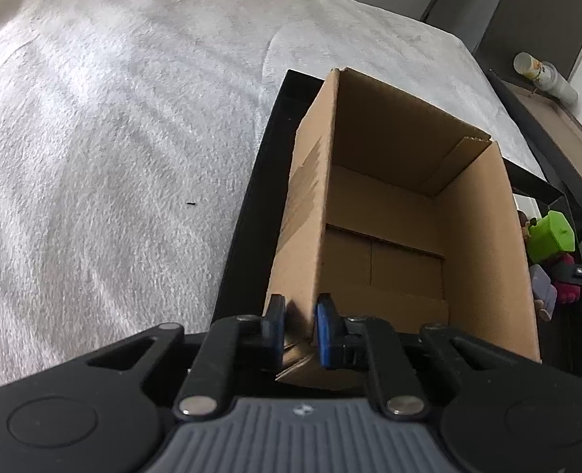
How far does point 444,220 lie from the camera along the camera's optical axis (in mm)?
289

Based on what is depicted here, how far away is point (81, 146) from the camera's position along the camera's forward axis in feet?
0.834

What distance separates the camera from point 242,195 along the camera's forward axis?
281 millimetres

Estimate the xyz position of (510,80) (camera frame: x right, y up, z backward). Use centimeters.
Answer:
(51.5, 36.1, -65.3)

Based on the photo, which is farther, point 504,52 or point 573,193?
point 504,52

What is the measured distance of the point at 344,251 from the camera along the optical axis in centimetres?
25.1

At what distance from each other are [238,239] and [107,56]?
11.06 inches

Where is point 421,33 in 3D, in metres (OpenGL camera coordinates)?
(0.248, 0.386, -0.563)

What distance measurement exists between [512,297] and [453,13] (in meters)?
1.603

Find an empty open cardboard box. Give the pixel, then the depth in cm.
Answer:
(402,242), 27.0 cm

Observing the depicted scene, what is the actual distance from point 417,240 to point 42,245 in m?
0.290

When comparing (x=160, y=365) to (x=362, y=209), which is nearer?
(x=160, y=365)

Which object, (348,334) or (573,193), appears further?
(573,193)

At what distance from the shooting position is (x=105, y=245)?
0.224 metres

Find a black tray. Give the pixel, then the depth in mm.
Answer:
[255,204], 261 mm

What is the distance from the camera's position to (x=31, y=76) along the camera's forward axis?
28.2 centimetres

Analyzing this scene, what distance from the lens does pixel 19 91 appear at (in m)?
0.267

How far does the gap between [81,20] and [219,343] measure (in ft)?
1.621

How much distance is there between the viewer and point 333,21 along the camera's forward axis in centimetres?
49.0
